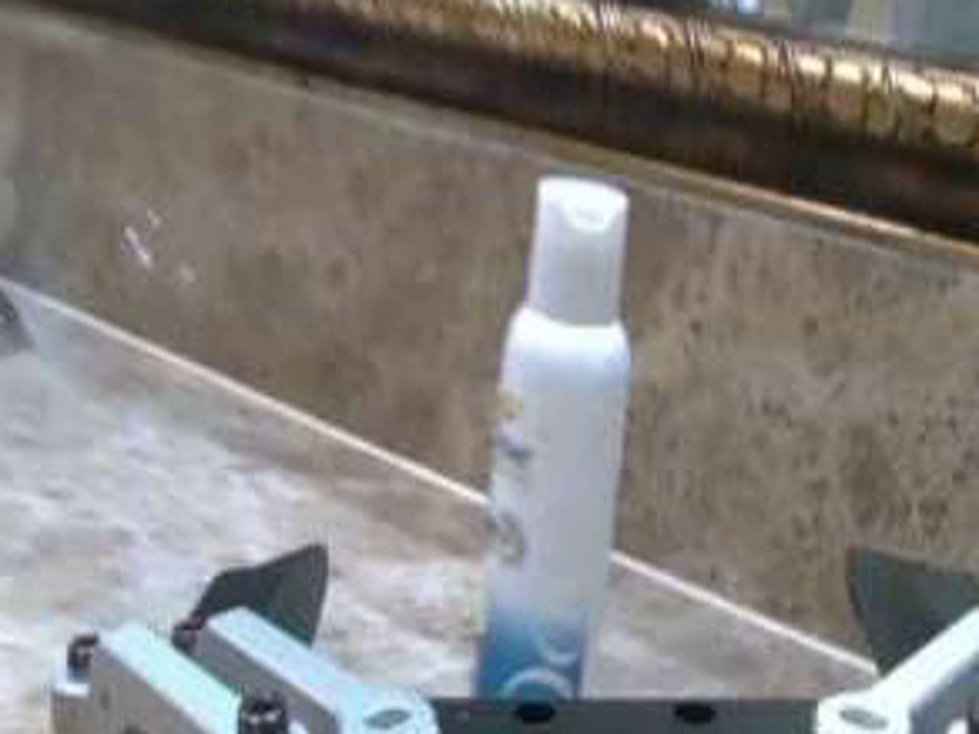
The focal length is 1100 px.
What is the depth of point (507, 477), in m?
0.324
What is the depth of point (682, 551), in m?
0.462
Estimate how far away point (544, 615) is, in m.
0.325
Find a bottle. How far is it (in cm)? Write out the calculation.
Position in the image: (551, 437)
Edge pixels: (493, 433), (626, 446)
Span in the image = sqrt((626 - 493)^2 + (446 - 433)^2) = 134 px
True span: about 3.9 cm
Depth = focal length * true span / span in the image = 1100 * 3.9 / 134 = 32.0 cm
